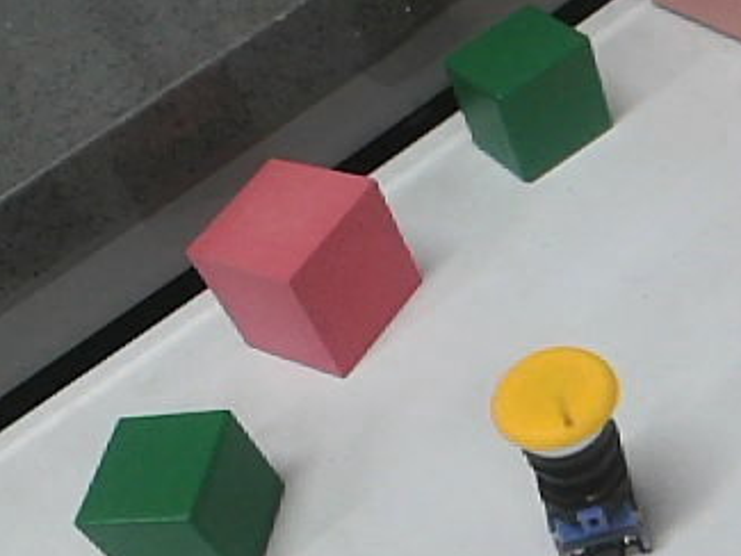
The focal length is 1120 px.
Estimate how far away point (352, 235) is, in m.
0.445
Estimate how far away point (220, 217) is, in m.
0.465
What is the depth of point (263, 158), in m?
0.516
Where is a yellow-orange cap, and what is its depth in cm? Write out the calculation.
Pixel: (555, 399)
Edges: (515, 441), (599, 357)
Apparent span = sqrt((599 - 515)**2 + (441 - 357)**2) = 119 px
True span ~ 3.5 cm
Distance = focal length * true span / apparent span = 1120 * 3.5 / 119 = 32.9 cm
